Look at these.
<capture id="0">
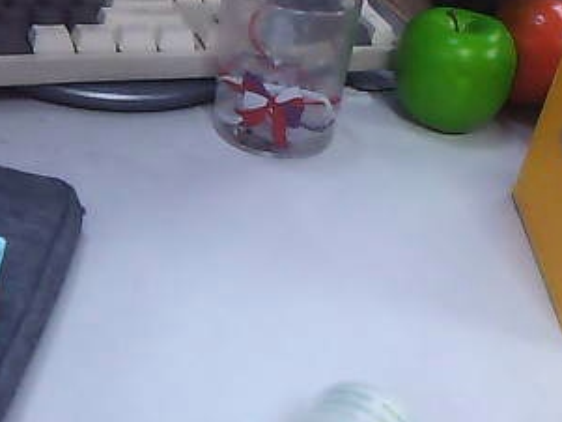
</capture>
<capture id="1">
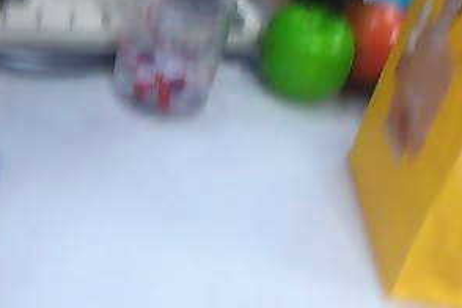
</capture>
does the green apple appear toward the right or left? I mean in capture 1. right
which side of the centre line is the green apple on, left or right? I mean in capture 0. right
